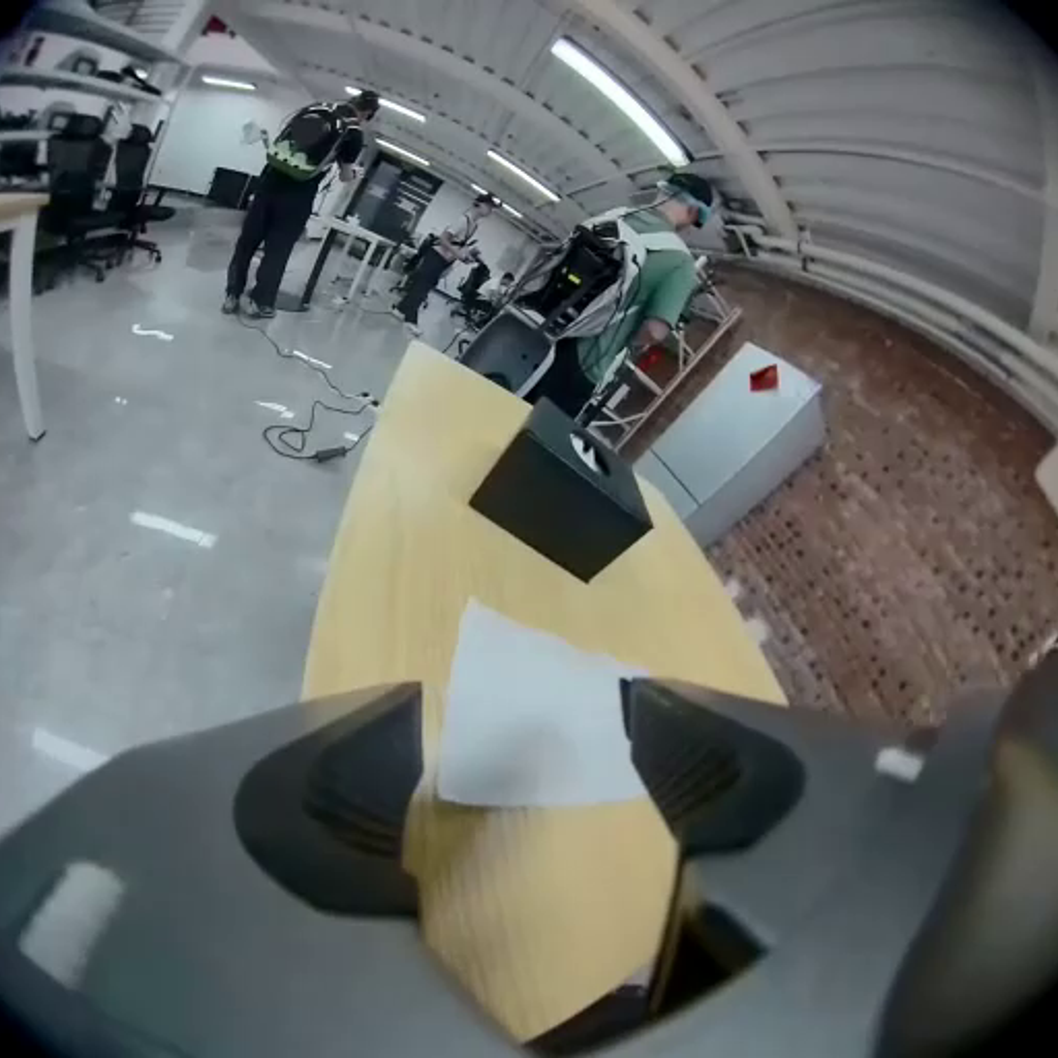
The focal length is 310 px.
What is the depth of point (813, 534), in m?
1.374
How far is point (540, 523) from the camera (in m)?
0.227
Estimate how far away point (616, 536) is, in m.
0.221
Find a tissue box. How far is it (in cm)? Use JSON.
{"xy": [567, 496], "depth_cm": 21.1}
